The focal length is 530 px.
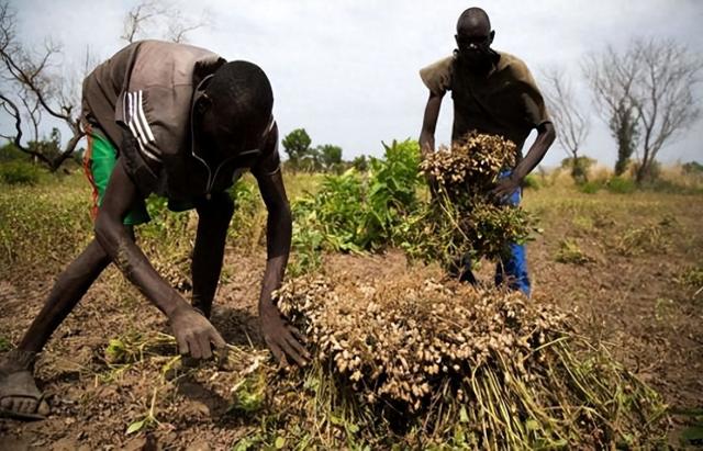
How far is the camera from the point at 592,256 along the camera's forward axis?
639cm

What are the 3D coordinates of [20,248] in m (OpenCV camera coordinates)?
(-2.92, 0.20, 4.64)

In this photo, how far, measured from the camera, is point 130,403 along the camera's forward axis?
237 cm

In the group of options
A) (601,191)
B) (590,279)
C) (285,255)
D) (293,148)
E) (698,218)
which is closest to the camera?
(285,255)

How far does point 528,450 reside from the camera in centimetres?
184

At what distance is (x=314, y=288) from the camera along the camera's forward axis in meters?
2.18

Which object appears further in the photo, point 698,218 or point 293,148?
point 293,148

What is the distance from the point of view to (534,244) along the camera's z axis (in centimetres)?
737

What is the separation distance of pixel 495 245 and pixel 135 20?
19653 millimetres

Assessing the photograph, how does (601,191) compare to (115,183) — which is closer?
(115,183)

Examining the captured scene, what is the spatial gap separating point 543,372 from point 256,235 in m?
3.60

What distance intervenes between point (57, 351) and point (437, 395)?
2.00 meters

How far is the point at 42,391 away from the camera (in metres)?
2.38

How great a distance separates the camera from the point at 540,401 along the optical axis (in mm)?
2086

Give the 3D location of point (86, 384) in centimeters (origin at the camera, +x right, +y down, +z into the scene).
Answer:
(-125, 75, 248)

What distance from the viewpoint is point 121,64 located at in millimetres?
2350

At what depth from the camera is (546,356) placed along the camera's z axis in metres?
2.10

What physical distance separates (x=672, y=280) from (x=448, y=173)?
3.74 metres

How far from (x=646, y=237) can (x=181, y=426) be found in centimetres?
695

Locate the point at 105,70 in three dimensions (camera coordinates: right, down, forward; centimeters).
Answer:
(-113, -71, 243)

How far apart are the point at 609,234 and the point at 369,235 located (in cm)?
455

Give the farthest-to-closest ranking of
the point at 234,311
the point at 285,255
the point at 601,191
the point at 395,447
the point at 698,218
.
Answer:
1. the point at 601,191
2. the point at 698,218
3. the point at 234,311
4. the point at 285,255
5. the point at 395,447
